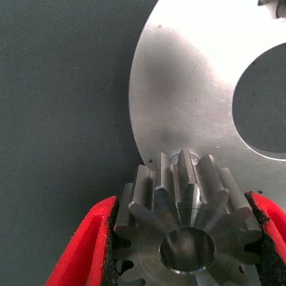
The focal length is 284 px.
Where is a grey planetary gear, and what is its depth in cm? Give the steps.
Location: (187, 243)
Opposite edges: (114, 227), (260, 227)
Span in pixels = 260 - 114 = 146 px
True span ≈ 4.0 cm
Distance from the camera = focal length · true span / span in pixels = 284 · 4.0 / 146 = 7.8 cm
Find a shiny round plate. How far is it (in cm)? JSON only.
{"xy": [184, 94], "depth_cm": 11.1}
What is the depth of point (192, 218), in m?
0.08
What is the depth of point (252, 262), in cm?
8.1
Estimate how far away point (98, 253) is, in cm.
6.9
